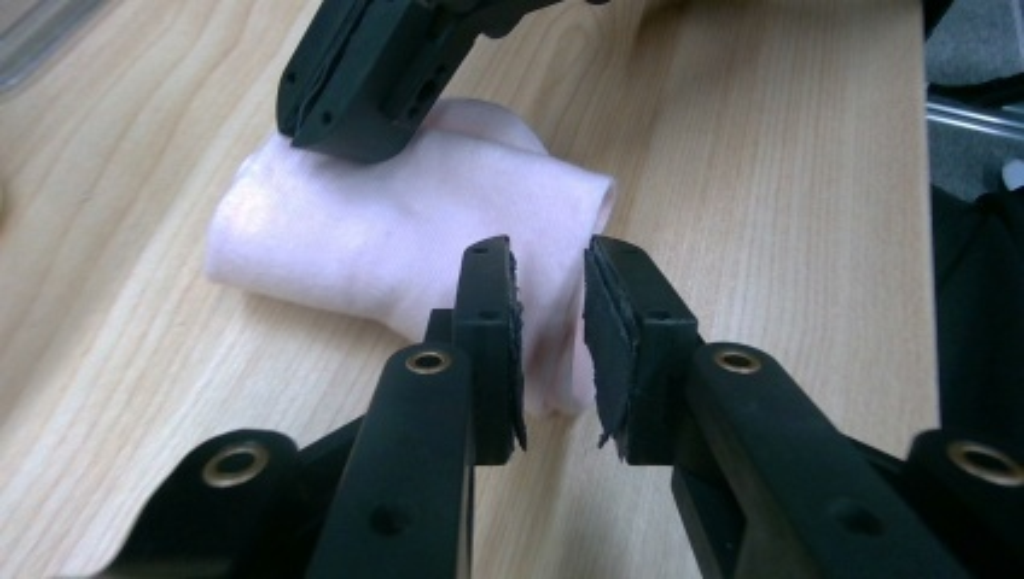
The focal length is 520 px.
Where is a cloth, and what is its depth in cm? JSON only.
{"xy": [344, 235], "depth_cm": 11.6}
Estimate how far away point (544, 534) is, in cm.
11.2
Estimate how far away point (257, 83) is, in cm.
17.3
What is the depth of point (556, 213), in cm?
11.0
